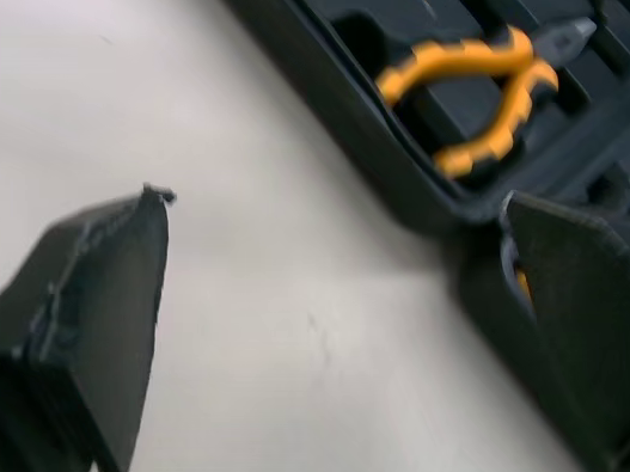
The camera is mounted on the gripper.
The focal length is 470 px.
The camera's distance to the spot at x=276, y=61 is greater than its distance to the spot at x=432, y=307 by 27 millimetres.
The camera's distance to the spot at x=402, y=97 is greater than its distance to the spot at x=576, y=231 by 112 millimetres.
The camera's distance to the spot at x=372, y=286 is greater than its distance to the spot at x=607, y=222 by 89 millimetres.
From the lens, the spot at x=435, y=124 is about 188 millimetres away.
